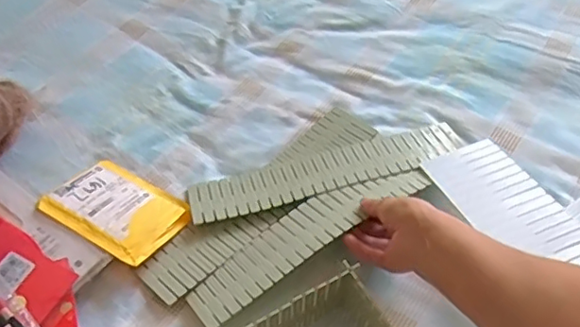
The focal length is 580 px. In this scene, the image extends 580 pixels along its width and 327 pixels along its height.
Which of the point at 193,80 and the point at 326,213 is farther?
the point at 193,80

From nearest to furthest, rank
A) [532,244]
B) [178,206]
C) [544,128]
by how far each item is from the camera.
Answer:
[532,244], [178,206], [544,128]

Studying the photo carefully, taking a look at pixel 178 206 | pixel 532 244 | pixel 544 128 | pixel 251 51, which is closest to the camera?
pixel 532 244

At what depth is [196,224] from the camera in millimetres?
608

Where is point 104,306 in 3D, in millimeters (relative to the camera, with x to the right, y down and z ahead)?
(-182, 140, 565)

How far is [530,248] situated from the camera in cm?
54.7

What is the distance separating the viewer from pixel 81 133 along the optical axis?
2.276 feet

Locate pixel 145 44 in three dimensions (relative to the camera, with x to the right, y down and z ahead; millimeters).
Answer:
(-196, -162, 787)

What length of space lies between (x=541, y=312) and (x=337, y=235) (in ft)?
0.822

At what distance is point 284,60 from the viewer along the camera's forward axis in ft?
2.553

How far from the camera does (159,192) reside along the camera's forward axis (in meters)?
0.646

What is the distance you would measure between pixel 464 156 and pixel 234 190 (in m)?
0.259

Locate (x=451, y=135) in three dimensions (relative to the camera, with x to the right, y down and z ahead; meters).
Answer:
(0.193, -0.033, 0.691)

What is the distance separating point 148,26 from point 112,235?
34.6cm

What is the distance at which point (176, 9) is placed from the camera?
82.9cm

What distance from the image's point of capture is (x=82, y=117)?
70.6cm

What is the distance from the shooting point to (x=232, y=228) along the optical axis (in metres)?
0.618

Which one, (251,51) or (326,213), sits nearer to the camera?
(326,213)

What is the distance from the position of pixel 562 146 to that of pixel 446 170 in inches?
6.71

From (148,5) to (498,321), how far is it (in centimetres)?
65.5

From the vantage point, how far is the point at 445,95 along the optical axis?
0.728 metres

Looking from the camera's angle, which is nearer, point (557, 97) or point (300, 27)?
point (557, 97)

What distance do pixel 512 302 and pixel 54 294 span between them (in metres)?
0.401
